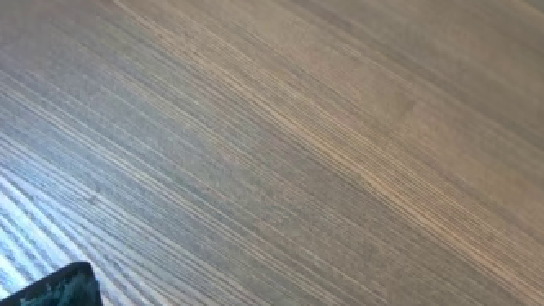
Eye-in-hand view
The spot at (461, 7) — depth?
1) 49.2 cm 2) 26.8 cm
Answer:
1
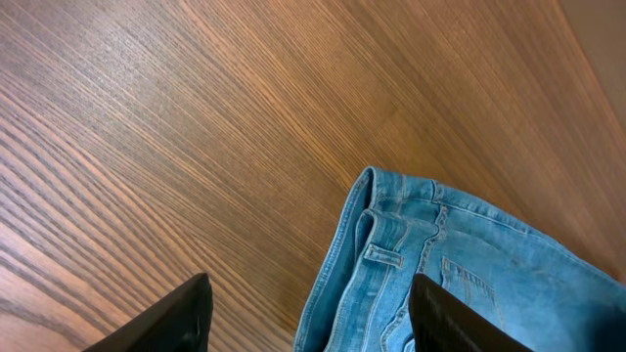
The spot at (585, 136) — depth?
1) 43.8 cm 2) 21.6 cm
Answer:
1
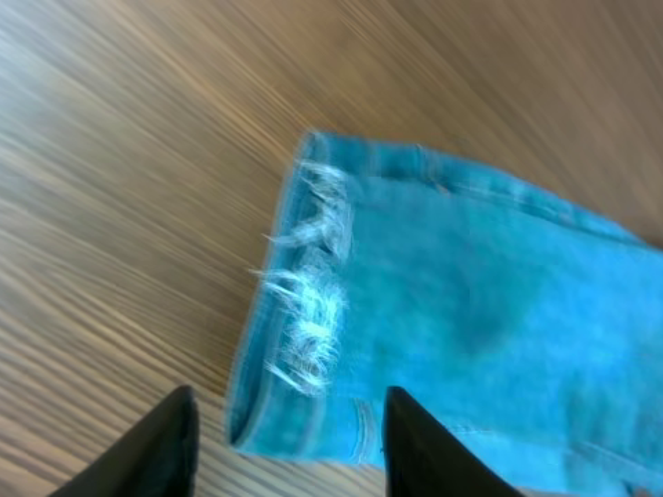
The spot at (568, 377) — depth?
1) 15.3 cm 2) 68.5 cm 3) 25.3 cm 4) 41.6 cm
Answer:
4
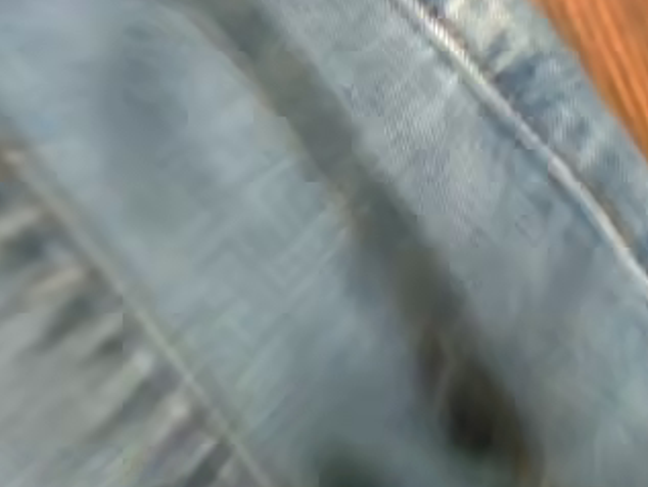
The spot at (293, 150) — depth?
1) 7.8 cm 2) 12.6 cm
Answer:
2
